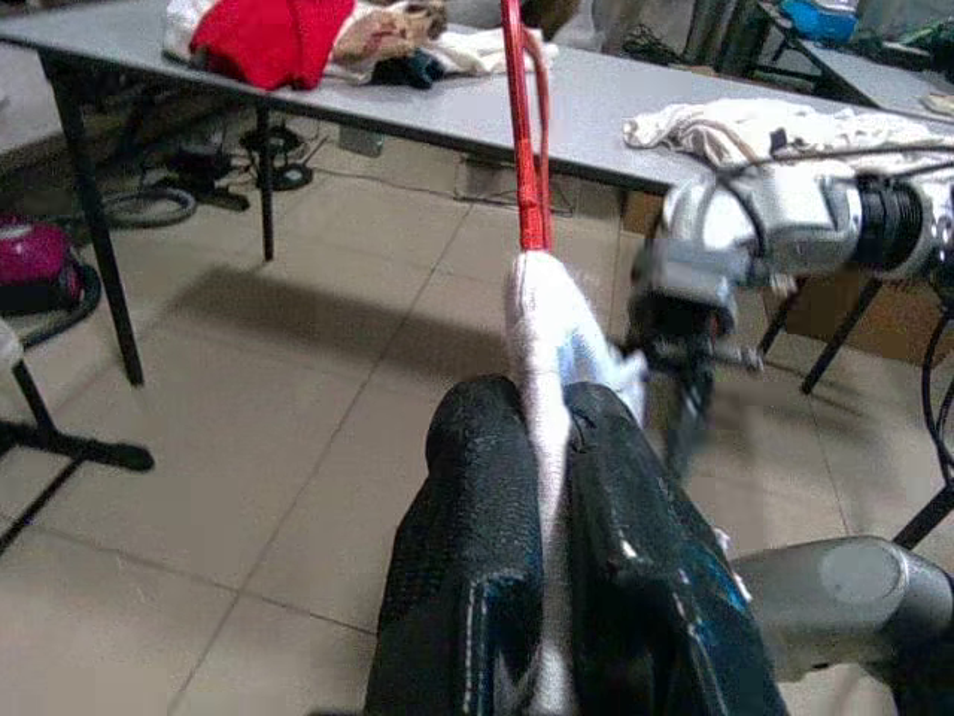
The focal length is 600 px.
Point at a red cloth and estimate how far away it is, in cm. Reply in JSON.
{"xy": [266, 44], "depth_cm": 82.4}
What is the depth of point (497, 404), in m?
0.079
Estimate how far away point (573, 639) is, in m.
0.067
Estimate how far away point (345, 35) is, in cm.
86.5
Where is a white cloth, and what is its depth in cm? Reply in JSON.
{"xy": [547, 357], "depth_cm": 9.0}
